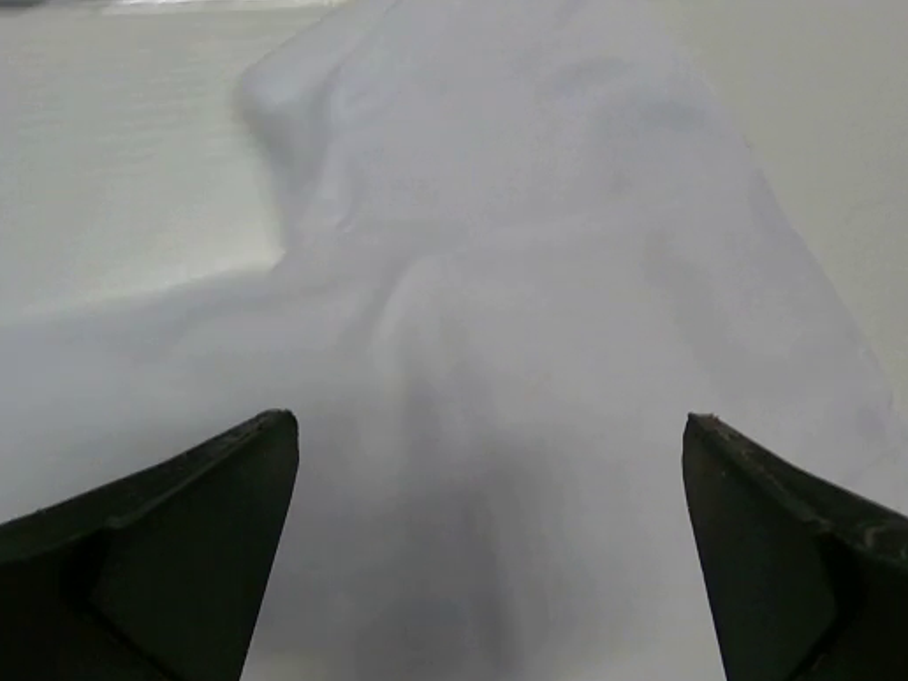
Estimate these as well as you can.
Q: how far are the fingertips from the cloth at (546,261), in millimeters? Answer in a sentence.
Distance from the claw tips to the cloth is estimated at 103 mm.

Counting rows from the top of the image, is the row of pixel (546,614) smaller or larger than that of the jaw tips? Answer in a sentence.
The row number is larger for pixel (546,614).

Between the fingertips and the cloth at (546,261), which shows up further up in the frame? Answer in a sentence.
In the frame, the cloth at (546,261) appears further up.

